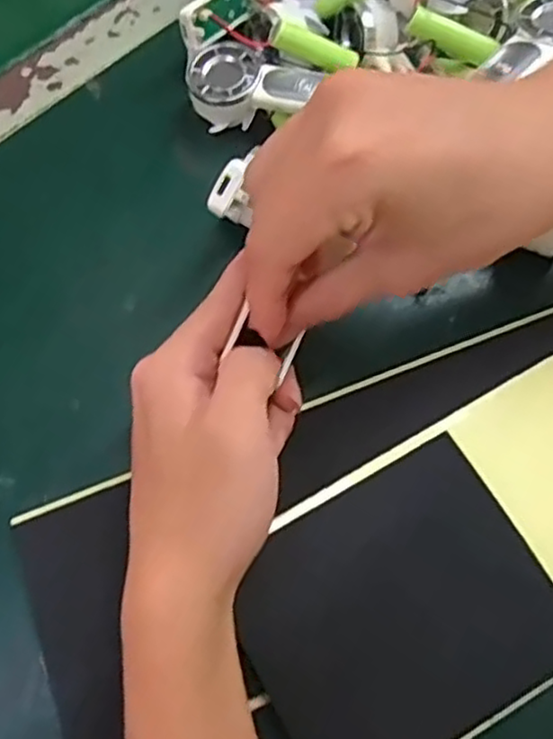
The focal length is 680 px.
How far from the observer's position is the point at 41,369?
1.066ft

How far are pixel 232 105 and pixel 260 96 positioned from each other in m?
0.015

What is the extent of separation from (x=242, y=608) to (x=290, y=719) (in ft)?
0.148

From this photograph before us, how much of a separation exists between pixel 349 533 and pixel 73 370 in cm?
15.1

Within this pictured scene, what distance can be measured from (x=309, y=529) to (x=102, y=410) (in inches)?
4.38

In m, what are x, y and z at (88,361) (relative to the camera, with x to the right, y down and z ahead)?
(-0.096, -0.005, 0.332)

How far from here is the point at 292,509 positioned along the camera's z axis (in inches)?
12.36

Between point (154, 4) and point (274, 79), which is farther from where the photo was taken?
point (154, 4)

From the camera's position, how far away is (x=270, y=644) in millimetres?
299

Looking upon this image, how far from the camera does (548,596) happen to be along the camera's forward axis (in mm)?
319

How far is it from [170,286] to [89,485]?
0.354 ft

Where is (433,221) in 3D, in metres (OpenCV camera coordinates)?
(0.049, -0.049, 0.226)

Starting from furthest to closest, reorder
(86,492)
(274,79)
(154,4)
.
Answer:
1. (154,4)
2. (274,79)
3. (86,492)

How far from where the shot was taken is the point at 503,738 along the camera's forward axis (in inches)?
12.18

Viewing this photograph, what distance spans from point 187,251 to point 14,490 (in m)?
0.147

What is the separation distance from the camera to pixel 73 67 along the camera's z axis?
15.43 inches

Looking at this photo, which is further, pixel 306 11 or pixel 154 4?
pixel 154 4

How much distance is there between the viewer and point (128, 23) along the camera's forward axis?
0.405m

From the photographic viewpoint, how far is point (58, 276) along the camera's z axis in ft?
1.102

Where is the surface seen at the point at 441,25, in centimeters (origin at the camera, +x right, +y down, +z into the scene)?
(8.3, -17.8, 35.3)

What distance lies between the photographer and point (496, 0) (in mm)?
369

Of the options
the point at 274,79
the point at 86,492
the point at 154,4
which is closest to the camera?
the point at 86,492
